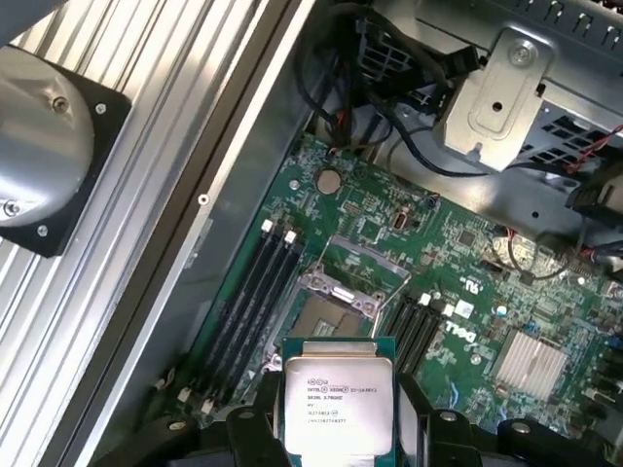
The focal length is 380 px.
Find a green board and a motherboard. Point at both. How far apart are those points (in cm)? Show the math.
Green board: at (442, 245), depth ≈ 31.4 cm
Motherboard: at (348, 248), depth ≈ 31.5 cm
Difference in the image plane ≈ 7.7 cm
Depth difference = 31.5 - 31.4 = 0.1 cm
Straight-line distance = √(difference in the image plane² + depth difference²) = √(7.7² + 0.1²) = 7.7 cm
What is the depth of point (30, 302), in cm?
34.5
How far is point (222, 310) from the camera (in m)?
0.313
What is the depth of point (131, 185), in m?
0.346
